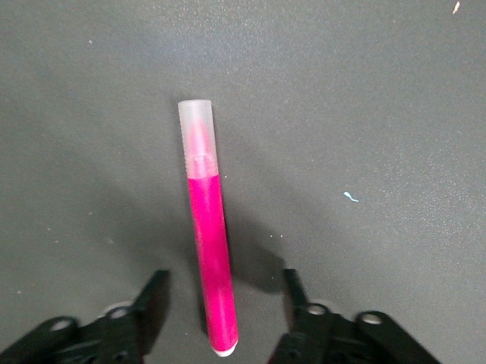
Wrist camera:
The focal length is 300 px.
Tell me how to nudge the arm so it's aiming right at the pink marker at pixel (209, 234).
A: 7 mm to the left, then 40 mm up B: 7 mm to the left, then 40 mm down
A
